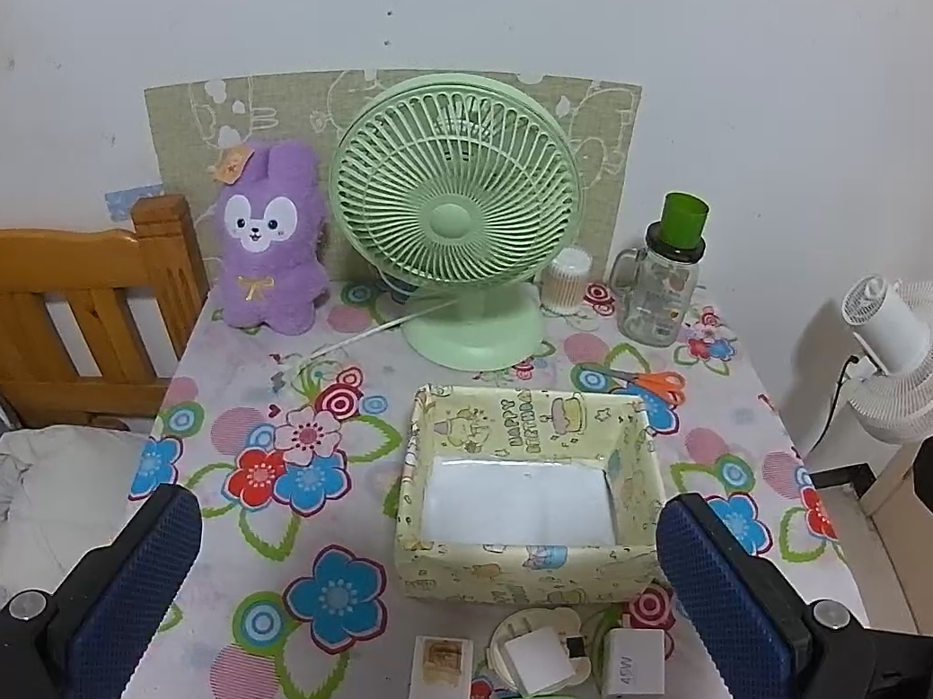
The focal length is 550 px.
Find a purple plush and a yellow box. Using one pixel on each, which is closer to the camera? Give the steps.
Purple plush: pixel (271, 212), depth ≈ 60.0 cm
Yellow box: pixel (455, 423), depth ≈ 48.4 cm
Compare the depths: 48.4 < 60.0
Closer: yellow box
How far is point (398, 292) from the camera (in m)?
0.729
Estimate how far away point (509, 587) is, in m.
0.378
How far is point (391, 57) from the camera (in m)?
0.563
